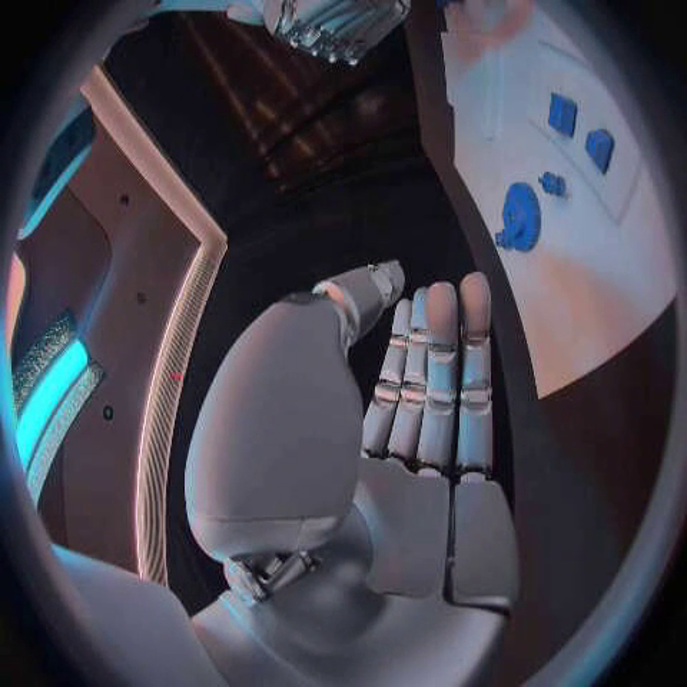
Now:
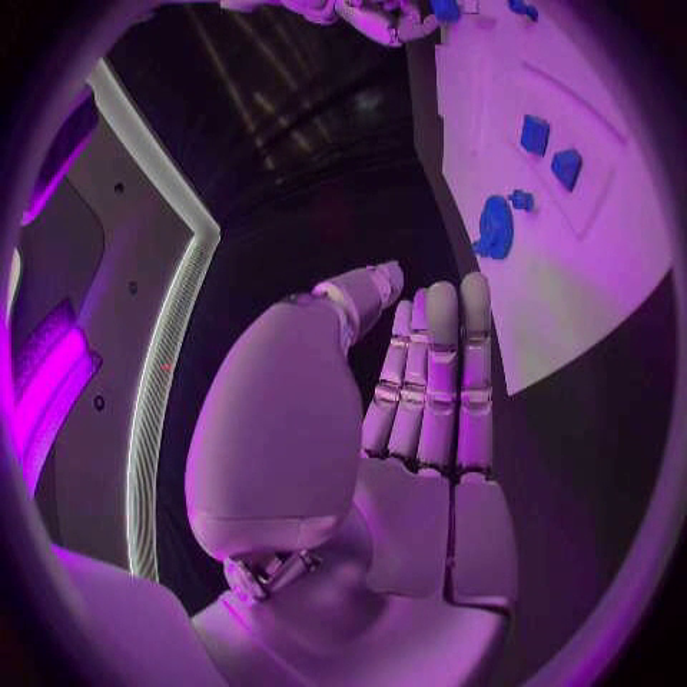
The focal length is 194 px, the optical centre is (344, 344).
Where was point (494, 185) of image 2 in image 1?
[517, 172]
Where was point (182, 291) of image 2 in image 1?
[190, 300]
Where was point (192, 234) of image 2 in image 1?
[199, 243]
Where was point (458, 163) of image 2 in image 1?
[473, 154]
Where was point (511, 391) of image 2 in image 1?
[541, 392]
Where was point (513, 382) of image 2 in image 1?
[545, 383]
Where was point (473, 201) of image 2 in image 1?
[491, 191]
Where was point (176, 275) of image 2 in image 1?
[184, 285]
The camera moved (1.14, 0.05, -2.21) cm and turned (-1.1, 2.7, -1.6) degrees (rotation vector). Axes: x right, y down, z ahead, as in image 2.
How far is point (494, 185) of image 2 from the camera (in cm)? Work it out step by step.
In image 1: (517, 172)
Lens distortion: too large to triangulate
Depth ~ 15.9 cm
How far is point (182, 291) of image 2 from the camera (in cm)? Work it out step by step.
In image 1: (190, 300)
Lens distortion: too large to triangulate
Depth ~ 119.0 cm
